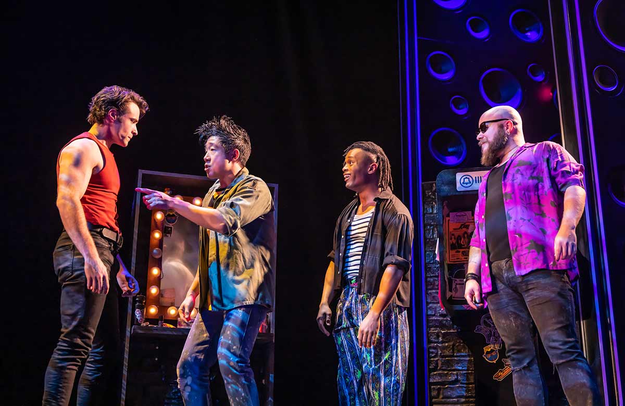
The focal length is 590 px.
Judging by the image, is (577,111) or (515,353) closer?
(515,353)

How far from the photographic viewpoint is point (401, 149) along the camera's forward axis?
12.3ft

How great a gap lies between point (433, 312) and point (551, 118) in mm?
1312

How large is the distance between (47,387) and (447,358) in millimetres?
2032

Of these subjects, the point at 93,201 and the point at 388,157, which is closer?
the point at 93,201

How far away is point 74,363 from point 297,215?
226cm

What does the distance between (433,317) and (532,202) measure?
111 cm

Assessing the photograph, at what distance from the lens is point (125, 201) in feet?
12.8

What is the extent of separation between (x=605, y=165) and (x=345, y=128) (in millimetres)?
2073

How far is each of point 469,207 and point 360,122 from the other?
1503 mm

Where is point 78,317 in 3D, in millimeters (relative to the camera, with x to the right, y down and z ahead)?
(-994, 488, 2490)

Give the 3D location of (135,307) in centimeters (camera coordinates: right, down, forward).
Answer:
(-111, 66, 368)

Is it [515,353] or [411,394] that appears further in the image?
[411,394]

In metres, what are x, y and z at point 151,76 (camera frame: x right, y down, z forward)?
(-1.11, -0.87, 4.05)

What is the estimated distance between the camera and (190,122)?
4.14m

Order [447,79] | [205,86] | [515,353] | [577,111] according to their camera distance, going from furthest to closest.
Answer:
[205,86] → [447,79] → [577,111] → [515,353]

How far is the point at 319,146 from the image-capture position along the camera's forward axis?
4.52 m

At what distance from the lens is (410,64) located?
3650 mm

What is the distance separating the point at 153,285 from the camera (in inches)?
151

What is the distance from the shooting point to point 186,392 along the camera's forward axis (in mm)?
2520

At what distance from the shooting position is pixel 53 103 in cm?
375

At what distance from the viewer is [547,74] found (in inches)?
137

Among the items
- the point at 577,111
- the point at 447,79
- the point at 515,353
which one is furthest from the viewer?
the point at 447,79
